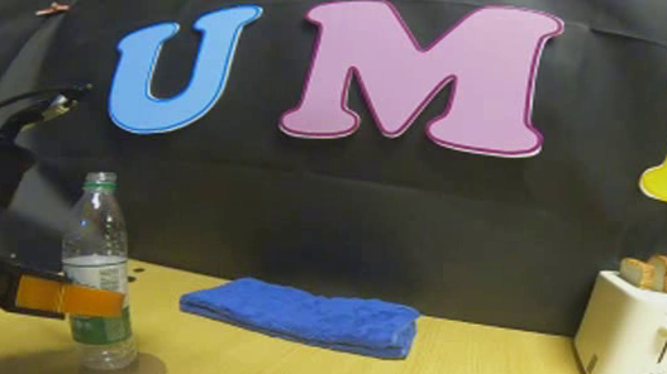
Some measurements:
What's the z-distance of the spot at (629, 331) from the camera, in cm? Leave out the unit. 29.3
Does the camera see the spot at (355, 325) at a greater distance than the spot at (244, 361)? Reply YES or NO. YES.
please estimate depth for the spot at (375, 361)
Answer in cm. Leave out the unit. 39.6
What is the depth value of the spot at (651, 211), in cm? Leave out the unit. 42.6
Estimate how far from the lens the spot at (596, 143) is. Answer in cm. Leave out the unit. 45.0
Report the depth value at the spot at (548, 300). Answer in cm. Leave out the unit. 49.5
